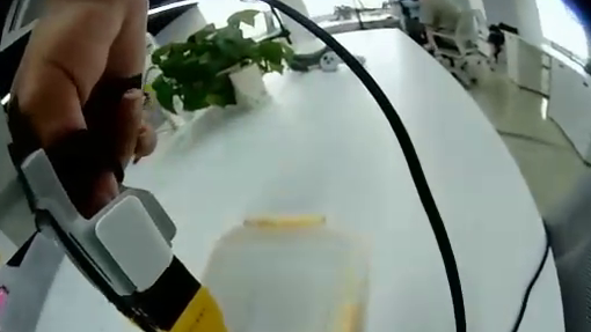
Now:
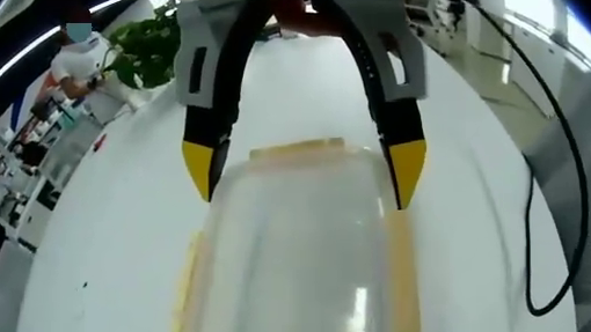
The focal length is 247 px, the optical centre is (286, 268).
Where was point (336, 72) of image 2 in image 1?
[366, 118]
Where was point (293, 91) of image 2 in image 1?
[321, 139]
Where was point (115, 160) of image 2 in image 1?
[151, 180]
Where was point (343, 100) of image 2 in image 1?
[367, 154]
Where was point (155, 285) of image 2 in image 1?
hidden
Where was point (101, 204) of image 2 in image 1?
hidden
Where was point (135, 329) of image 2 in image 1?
out of view
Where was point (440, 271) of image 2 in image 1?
out of view
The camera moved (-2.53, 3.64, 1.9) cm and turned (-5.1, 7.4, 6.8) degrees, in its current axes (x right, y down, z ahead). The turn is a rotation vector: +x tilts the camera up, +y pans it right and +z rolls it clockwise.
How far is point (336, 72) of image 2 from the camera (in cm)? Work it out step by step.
Match in image 1: (366, 118)
Lens distortion: too large to triangulate
Depth ≈ 30.0 cm
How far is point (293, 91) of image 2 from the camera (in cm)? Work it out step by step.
Match in image 1: (321, 139)
Lens distortion: too large to triangulate
Depth ≈ 30.0 cm
